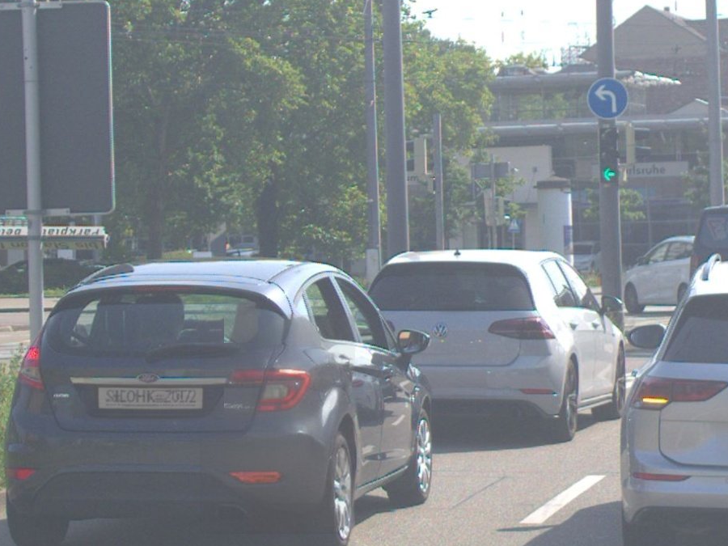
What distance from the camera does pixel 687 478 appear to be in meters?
12.3

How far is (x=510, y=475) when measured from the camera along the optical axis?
1798 centimetres

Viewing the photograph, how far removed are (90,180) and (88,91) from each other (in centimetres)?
68

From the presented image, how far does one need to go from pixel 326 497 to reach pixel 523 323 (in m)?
7.39

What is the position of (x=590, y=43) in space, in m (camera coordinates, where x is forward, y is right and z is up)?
(39.98, 3.26, 3.29)

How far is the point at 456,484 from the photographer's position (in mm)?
17402

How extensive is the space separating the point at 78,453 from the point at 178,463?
0.49 meters

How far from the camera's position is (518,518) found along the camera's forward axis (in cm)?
1533

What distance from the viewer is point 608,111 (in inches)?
1571

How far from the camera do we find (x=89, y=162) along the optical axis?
69.3 ft

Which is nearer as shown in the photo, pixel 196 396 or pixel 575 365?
pixel 196 396

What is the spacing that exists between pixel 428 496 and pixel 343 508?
255cm

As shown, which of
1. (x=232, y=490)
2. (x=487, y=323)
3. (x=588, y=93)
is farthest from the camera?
(x=588, y=93)

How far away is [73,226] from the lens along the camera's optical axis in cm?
2115

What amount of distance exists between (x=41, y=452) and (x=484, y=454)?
275 inches

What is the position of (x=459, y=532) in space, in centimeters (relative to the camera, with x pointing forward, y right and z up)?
(1472, 50, -137)

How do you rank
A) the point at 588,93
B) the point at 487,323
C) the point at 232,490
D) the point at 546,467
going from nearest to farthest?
the point at 232,490
the point at 546,467
the point at 487,323
the point at 588,93

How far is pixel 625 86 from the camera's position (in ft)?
132

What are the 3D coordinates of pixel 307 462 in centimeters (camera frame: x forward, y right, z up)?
(1292, -26, -88)

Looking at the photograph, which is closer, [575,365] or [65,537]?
[65,537]

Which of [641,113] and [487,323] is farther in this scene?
[641,113]

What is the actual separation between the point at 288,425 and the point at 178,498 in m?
0.62

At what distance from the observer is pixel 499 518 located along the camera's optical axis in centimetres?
1534
